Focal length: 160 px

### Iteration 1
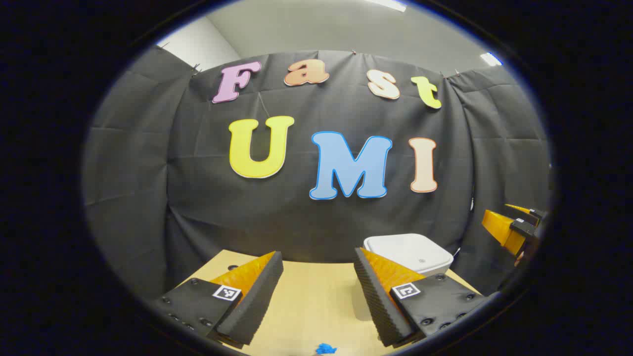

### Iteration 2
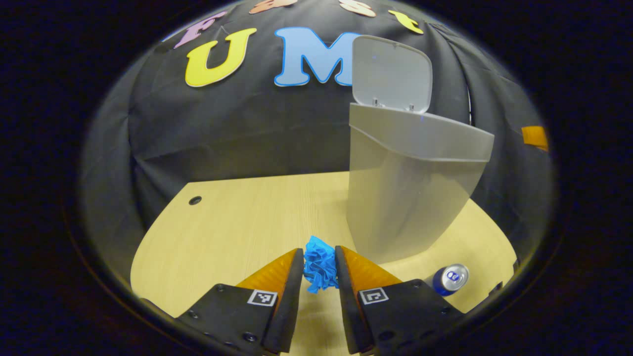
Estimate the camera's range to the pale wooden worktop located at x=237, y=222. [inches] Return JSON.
{"value_in": 15}

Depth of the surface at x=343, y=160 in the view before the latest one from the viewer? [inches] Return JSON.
{"value_in": 26}

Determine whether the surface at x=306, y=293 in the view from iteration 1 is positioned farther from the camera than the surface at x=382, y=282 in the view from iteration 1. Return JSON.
{"value": true}

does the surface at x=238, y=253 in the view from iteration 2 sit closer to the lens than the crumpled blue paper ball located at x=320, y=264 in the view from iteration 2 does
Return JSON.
{"value": false}

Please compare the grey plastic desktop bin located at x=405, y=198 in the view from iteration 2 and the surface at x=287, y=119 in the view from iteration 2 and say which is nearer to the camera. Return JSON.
{"value": "grey plastic desktop bin located at x=405, y=198 in the view from iteration 2"}

